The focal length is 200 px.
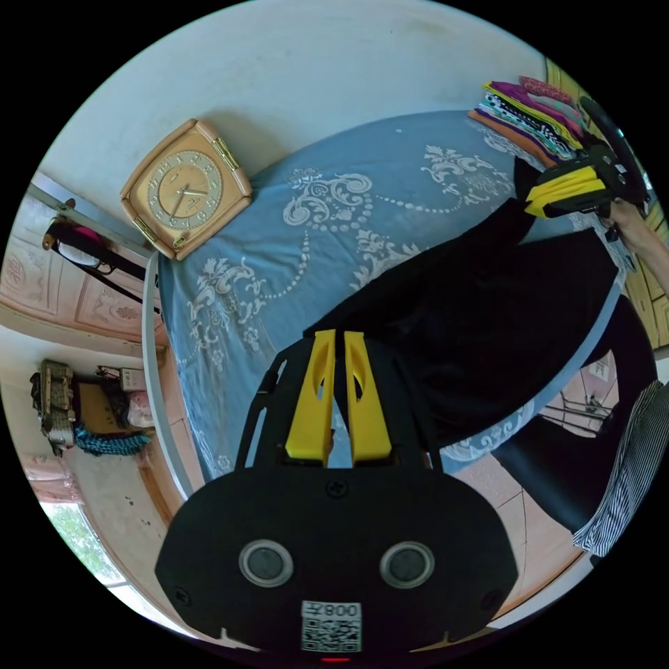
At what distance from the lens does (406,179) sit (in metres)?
0.690

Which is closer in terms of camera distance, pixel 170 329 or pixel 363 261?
pixel 363 261

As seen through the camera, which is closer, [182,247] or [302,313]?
[302,313]

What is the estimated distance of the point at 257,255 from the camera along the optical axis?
81.0cm

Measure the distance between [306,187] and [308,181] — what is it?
0.054 m

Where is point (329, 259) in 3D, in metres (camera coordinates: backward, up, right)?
(-0.717, 0.312, -0.026)

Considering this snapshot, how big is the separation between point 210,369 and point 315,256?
675mm

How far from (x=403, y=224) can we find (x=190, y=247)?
1.191 m

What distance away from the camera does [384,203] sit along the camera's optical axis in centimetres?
70.0

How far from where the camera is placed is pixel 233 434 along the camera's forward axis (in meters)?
0.700

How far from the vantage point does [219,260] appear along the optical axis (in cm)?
87.3

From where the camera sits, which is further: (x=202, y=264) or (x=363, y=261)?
(x=202, y=264)

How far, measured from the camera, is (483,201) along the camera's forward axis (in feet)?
1.929

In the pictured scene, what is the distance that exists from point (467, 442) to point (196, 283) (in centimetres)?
140.7

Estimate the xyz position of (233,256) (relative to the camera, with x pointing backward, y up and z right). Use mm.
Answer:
(-853, 426, -519)

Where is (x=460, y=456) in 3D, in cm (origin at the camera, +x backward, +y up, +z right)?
(-48.8, -36.5, 39.4)

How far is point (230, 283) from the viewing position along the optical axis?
826 millimetres

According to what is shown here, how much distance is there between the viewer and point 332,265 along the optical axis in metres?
0.710

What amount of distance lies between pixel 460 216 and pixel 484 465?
1.896 meters

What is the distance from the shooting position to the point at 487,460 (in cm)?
122.4

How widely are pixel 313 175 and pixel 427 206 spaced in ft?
2.027
